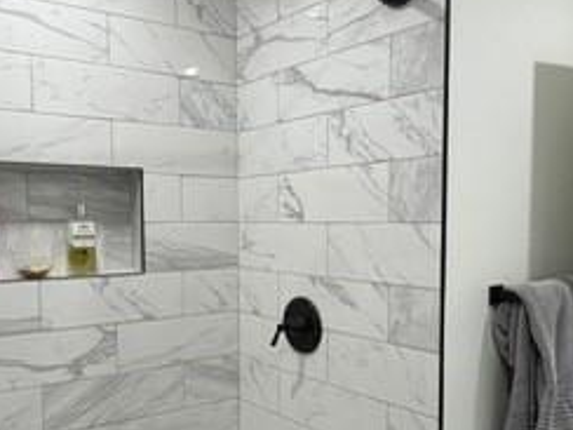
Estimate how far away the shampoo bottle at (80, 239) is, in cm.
181.7
